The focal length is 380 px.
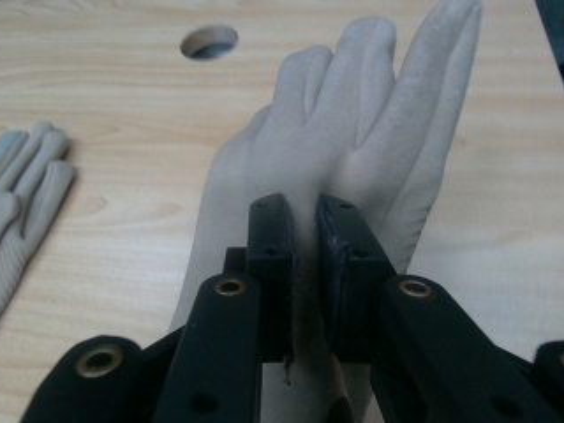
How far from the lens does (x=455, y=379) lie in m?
0.051

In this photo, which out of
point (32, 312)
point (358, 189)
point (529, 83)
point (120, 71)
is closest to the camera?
point (358, 189)

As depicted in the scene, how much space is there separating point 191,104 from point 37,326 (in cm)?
17.3

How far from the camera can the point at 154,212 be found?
0.226 metres

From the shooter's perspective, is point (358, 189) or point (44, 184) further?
point (44, 184)

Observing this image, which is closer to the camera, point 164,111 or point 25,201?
point 25,201

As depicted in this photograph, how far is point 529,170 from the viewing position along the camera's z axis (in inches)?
8.58

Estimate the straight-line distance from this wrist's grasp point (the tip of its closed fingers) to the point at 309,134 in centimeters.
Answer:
2.9

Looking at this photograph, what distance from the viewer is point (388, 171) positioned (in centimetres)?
10.1

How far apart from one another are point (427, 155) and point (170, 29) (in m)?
0.306

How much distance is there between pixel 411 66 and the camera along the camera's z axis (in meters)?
0.108

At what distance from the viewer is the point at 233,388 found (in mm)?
49

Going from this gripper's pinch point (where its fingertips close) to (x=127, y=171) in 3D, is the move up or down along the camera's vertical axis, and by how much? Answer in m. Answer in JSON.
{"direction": "up", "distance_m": 0.033}

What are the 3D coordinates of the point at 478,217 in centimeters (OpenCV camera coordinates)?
(10.2, 0.3, 20.5)

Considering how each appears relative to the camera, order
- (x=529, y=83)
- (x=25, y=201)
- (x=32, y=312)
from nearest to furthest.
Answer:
(x=32, y=312) → (x=25, y=201) → (x=529, y=83)

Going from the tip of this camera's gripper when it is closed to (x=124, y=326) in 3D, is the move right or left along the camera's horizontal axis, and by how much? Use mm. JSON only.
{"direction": "left", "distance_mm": 83}

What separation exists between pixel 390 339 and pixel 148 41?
34.1cm

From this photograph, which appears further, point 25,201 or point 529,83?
point 529,83

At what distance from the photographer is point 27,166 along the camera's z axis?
239 mm

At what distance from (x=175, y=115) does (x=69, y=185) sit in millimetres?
86

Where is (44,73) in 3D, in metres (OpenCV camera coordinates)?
(-0.206, -0.120, 0.320)

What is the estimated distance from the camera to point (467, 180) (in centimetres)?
21.8

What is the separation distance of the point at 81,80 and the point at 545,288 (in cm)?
34.6

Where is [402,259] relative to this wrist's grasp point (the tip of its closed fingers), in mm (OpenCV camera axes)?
(36, 9, 14)

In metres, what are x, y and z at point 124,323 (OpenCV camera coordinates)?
(-0.080, 0.057, 0.190)

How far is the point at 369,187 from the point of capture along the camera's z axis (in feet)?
0.332

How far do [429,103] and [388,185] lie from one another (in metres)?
0.025
